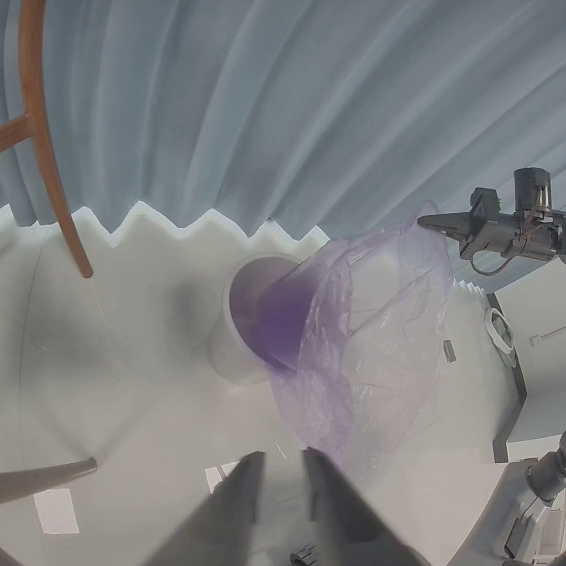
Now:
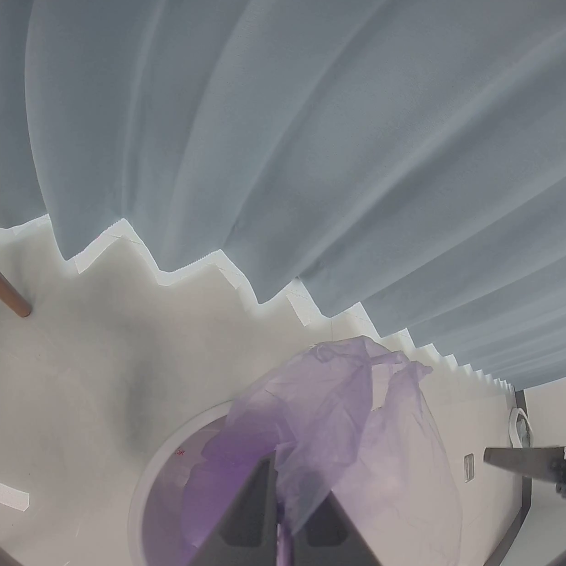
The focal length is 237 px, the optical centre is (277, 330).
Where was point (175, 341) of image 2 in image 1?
[199, 271]
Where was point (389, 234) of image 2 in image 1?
[321, 172]
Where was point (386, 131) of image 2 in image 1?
[299, 116]
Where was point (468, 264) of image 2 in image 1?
[383, 180]
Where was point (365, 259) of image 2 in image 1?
[310, 192]
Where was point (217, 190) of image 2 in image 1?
[211, 167]
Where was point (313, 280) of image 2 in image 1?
[281, 216]
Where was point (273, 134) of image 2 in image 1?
[238, 129]
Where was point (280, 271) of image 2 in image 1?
[258, 208]
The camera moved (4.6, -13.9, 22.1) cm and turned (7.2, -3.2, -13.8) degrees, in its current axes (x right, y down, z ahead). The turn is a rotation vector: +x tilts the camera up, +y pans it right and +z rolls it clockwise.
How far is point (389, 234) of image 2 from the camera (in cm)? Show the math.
Same point in image 1: (321, 172)
Lens distortion: too large to triangulate
Depth by eye ~ 35.0 cm
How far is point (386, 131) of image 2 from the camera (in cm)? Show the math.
Same point in image 1: (299, 116)
Lens distortion: too large to triangulate
Depth by eye ~ 18.4 cm
